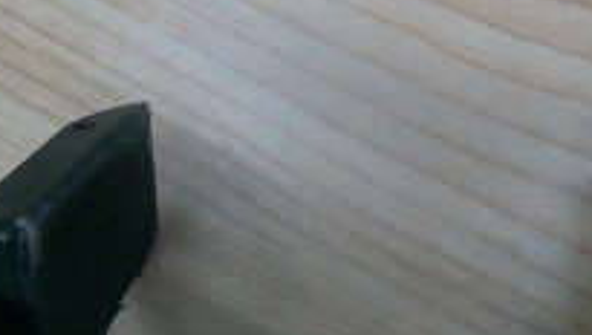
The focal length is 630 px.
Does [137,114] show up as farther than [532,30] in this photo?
No

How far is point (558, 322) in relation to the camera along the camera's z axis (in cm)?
9.6

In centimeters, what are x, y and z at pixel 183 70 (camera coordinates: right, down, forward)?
(-2.1, -1.8, 11.7)

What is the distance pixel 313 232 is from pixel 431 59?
0.131 feet

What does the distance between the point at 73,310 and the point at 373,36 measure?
0.07 m

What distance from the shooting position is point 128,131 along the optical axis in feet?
0.28

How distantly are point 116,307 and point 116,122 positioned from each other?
0.93 inches

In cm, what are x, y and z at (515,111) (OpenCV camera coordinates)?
(4.0, -1.0, 11.0)

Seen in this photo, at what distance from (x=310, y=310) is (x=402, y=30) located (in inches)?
2.17

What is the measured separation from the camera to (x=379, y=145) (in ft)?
0.36

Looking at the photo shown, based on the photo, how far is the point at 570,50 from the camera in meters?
0.11

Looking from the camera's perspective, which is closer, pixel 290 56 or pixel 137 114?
pixel 137 114

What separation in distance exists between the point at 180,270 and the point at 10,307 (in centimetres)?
4.0

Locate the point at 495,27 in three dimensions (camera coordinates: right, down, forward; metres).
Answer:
(0.039, -0.027, 0.117)

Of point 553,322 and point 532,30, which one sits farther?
point 532,30

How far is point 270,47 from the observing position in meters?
0.12

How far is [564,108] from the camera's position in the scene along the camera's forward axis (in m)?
0.11

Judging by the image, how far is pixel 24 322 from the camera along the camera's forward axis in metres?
0.06

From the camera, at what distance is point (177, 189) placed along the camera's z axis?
108 mm

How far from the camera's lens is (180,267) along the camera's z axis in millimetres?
103
